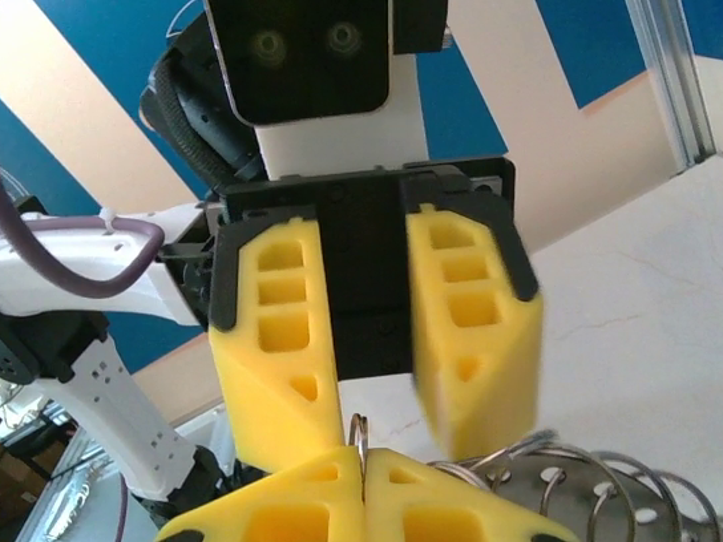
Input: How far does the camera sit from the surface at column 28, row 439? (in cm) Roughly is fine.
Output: 134
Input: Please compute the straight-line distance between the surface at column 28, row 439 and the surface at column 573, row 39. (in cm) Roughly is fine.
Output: 152
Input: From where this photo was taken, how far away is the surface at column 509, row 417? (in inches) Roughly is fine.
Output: 4
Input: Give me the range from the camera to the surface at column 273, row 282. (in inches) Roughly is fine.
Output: 5
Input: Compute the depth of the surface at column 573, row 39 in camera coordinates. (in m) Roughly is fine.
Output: 0.68
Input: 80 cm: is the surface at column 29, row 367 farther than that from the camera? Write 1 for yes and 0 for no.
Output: 0
